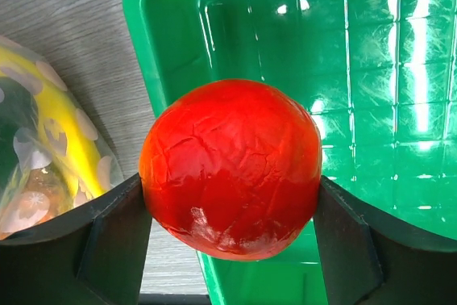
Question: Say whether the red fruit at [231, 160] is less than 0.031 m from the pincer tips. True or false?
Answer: false

